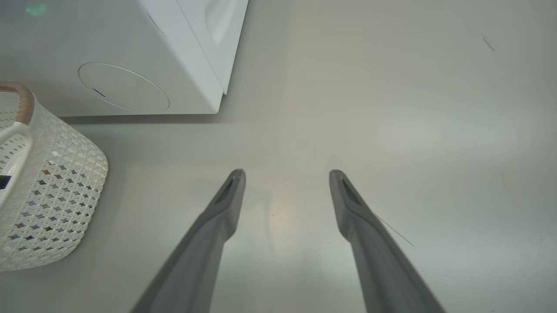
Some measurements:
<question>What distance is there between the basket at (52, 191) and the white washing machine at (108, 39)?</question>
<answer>7.9 inches</answer>
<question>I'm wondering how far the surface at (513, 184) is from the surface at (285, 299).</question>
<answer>13.5 inches</answer>
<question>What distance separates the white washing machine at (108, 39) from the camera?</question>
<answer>8.7 inches</answer>
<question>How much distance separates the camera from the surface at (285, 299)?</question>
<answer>10.3 inches</answer>
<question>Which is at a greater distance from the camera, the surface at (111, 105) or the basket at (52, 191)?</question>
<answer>the surface at (111, 105)</answer>
